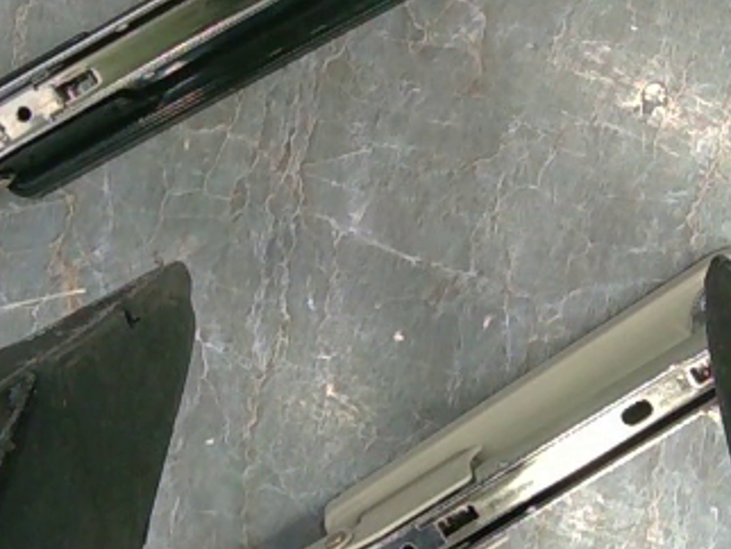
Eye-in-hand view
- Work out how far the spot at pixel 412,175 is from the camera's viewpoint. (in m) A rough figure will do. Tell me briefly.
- 0.26 meters or so.
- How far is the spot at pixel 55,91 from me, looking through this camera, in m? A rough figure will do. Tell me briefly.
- Roughly 0.24 meters from the viewpoint.
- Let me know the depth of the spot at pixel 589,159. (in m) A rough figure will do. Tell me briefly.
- 0.26 meters from the camera.
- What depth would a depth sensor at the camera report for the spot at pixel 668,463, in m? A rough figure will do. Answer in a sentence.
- Its depth is about 0.26 meters.
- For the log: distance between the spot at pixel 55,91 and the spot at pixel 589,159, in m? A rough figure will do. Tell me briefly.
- approx 0.15 meters
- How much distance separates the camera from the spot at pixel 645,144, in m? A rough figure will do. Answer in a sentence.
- Its depth is about 0.25 meters.
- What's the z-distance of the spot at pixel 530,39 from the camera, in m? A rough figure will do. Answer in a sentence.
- The depth is 0.25 meters.
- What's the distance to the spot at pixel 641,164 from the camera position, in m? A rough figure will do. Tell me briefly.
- 0.25 meters, roughly.
